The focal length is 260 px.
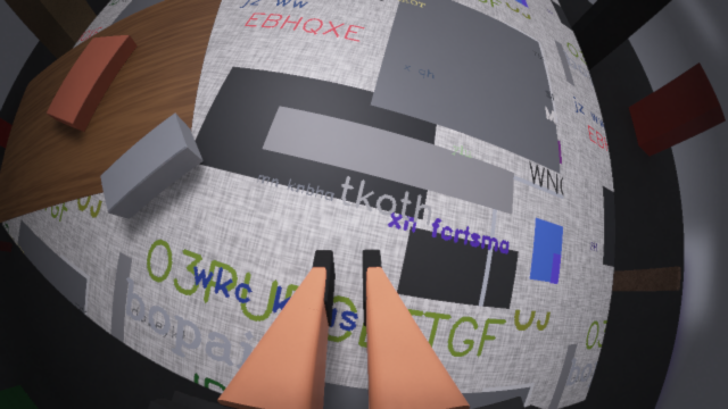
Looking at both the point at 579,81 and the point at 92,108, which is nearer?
the point at 92,108

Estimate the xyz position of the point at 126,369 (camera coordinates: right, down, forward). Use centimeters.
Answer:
(-115.7, 80.7, 71.1)

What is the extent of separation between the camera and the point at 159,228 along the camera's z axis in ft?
0.48

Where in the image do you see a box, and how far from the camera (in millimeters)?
(99,83), 146 millimeters

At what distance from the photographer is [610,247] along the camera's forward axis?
0.642ft

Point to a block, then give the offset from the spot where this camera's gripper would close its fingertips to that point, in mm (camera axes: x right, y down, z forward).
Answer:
(149, 167), offset (-131, -56, -7)

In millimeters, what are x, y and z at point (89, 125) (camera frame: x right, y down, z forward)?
(-279, -80, 151)

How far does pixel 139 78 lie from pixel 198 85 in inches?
3.30

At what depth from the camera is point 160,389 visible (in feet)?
2.40

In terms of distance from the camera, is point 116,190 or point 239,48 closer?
point 116,190

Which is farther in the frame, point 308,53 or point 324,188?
point 308,53

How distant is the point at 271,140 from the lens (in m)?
0.17

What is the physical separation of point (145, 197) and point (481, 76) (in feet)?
0.98

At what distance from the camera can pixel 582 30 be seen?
1.22 meters

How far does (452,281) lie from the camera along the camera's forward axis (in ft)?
0.55

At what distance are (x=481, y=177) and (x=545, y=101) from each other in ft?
0.46

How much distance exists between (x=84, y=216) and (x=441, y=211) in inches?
11.96

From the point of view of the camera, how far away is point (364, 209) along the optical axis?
0.17 metres

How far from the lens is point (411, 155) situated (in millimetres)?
182
